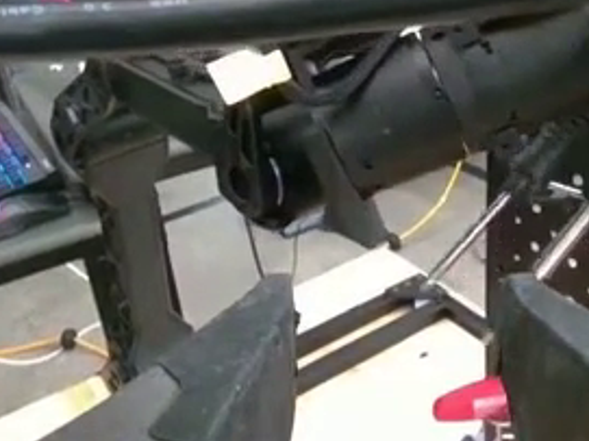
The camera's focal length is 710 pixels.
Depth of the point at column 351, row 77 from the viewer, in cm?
27.9 cm
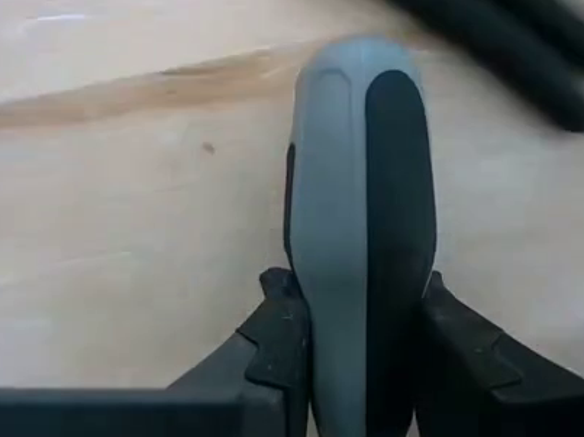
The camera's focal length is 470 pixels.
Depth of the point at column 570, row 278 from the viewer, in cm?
11.7 cm
